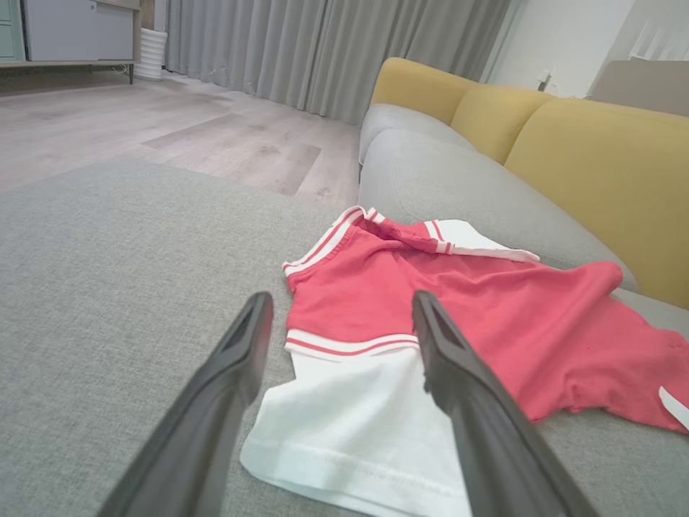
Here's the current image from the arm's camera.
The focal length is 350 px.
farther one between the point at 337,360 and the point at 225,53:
The point at 225,53
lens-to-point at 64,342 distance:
7.5 inches
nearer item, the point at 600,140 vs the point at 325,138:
The point at 600,140
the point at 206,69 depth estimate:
136.6 inches
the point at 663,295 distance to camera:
27.6 inches
